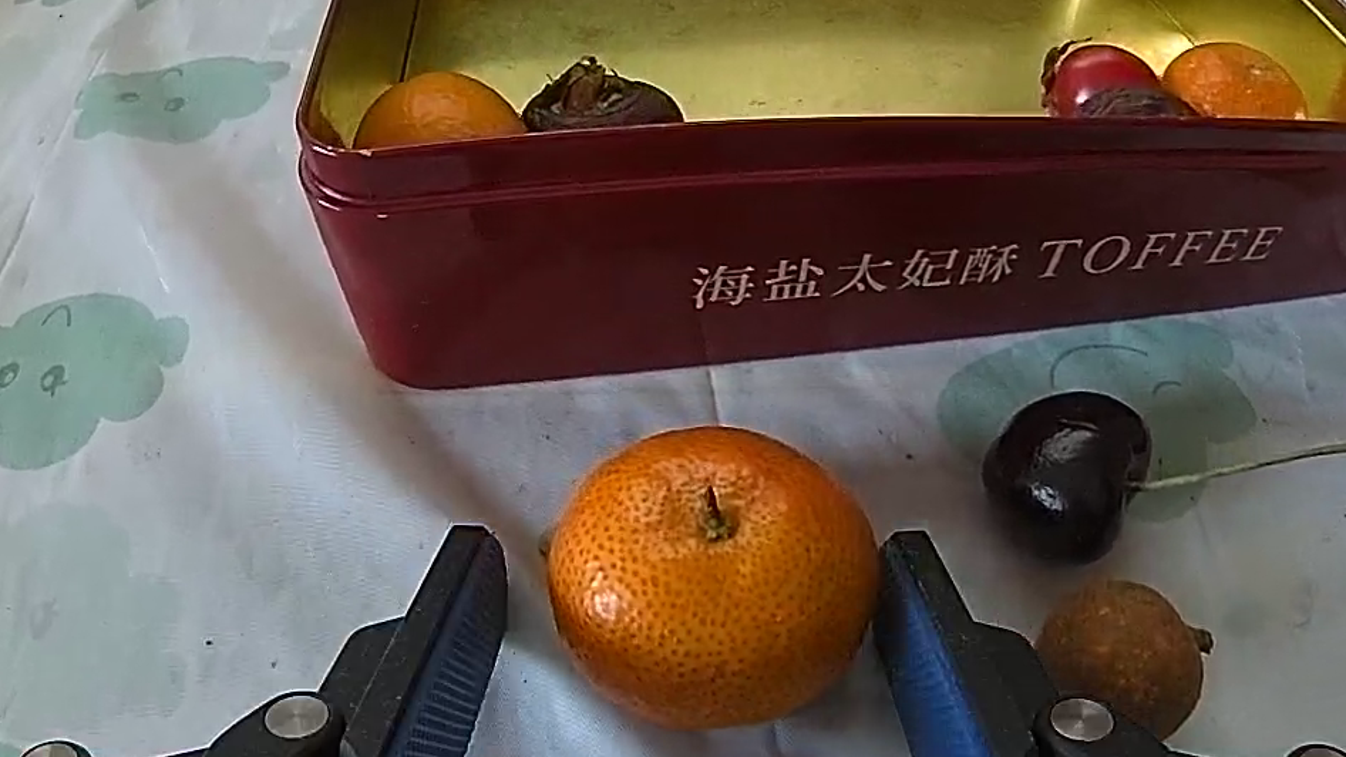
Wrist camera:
Q1. How do the dark fruit at (x=1063, y=471) and the red fruit at (x=1079, y=66) compare, which is closer to the camera?
A1. the dark fruit

Q2. How much is the width of the small mandarin at (x=707, y=561)?
A2. 4.1 centimeters

Q3. Checking: how far is the small mandarin at (x=707, y=561) from my camera right now?
A3. 9.7 centimeters

